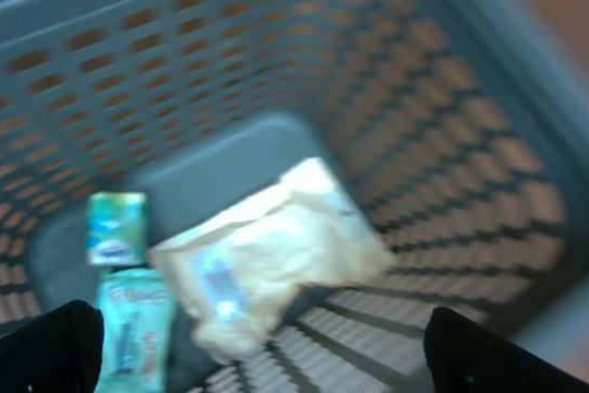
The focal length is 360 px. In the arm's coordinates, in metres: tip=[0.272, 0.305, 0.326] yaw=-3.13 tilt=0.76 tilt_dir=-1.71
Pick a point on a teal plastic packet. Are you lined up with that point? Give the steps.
Teal plastic packet: at (134, 296)
Going straight down, the gripper lands at: (219, 308)
Offset right in the picture: about -0.087 m
Offset up in the picture: about 0.011 m
Picture right, in the arm's axes = (cos(yaw), sin(yaw)) = (cos(-3.13), sin(-3.13)) = (-1.000, -0.012)
Picture up, in the arm's axes = (-sin(yaw), cos(yaw)) = (0.012, -1.000)
Move = offset right * picture right + offset up * picture up = -0.087 * (-1.000, -0.012) + 0.011 * (0.012, -1.000) = (0.087, -0.010) m
New position = tip + move = (0.272, 0.305) + (0.087, -0.010) = (0.359, 0.295) m
Length of the move = sqrt(0.087^2 + (-0.010)^2) = 0.088 m
Lined up (within 0.02 m)? 0.088 >= 0.02, so no
